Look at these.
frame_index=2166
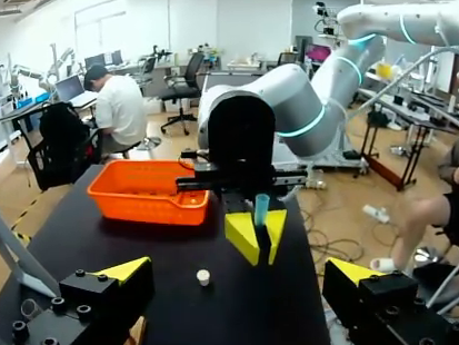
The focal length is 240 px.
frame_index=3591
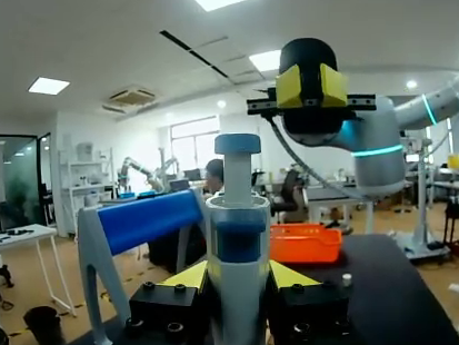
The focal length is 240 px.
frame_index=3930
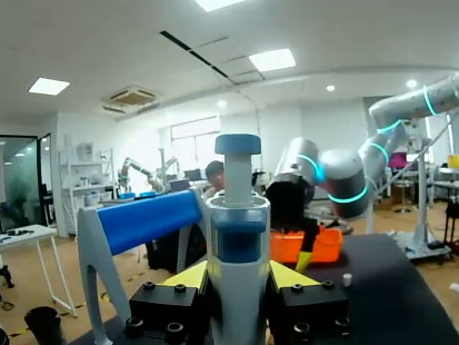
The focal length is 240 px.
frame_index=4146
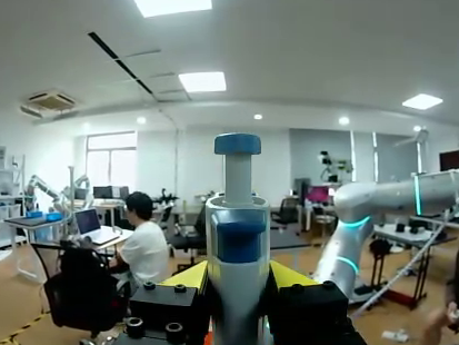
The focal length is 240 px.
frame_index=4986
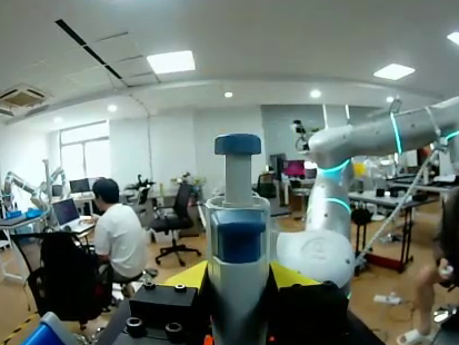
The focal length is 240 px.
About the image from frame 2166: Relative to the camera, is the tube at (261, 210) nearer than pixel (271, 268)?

Yes

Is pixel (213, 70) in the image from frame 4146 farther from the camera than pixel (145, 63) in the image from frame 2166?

Yes

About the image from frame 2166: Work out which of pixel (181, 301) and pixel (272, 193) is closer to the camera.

pixel (272, 193)

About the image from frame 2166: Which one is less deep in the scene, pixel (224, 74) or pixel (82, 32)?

pixel (224, 74)

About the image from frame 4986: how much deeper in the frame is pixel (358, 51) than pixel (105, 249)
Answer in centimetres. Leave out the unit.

117

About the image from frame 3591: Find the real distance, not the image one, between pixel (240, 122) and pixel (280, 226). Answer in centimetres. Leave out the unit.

518

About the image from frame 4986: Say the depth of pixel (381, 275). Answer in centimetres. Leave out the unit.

182

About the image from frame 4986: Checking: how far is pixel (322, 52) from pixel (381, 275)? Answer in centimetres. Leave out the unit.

294

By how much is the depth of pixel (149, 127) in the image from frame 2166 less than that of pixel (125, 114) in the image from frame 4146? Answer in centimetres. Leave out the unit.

96

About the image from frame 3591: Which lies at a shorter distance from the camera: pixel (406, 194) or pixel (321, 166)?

pixel (406, 194)

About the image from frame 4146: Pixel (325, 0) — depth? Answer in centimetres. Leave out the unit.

139

